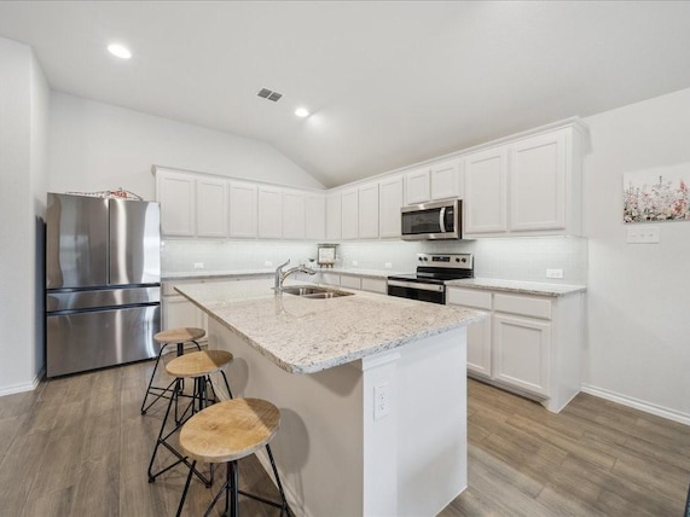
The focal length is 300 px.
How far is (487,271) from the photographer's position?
3558mm

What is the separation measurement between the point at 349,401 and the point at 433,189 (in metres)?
3.15

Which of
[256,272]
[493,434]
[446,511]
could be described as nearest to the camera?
[446,511]

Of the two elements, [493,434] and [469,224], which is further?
[469,224]

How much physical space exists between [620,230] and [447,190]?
1572mm

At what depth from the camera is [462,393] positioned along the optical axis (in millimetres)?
1608

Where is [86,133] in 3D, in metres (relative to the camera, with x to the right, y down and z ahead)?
(-3.17, -1.53, 3.59)

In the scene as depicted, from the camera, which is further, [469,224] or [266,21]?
[469,224]

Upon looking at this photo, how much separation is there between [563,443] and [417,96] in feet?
10.7

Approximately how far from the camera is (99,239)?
310cm

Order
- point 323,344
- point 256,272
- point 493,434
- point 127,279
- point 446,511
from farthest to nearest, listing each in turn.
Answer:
point 256,272, point 127,279, point 493,434, point 446,511, point 323,344

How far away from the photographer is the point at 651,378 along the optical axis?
255cm

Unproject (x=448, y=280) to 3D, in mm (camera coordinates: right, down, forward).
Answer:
(1073, 232, 3206)

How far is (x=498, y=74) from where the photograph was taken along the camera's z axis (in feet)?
9.02

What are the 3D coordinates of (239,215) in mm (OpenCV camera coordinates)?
(-1578, -640, 4472)

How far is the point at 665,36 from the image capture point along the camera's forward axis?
85.1 inches

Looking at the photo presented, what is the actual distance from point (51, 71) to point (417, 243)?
15.3 feet

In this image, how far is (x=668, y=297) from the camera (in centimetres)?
248

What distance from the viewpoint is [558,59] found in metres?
2.48

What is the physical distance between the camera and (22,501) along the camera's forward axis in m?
1.49

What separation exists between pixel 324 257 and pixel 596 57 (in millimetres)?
4173

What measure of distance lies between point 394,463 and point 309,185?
5.00m
